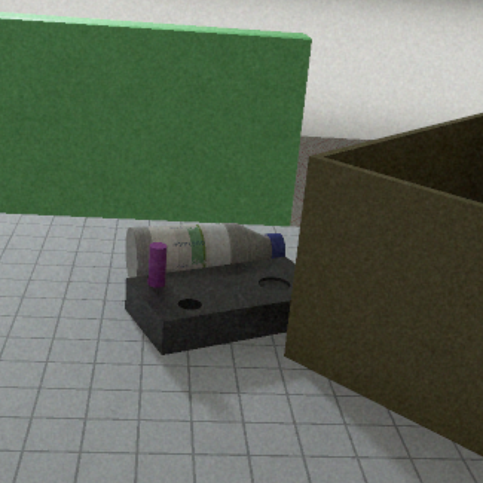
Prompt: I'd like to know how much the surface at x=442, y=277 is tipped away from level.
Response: ~90°.

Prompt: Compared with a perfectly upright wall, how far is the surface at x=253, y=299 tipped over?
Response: ~88°.

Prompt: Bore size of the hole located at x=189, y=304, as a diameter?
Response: ~19 mm.

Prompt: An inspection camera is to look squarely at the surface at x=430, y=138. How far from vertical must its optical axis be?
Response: ~89°.

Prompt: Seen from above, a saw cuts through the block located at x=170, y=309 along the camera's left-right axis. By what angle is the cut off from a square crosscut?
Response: ~60°.

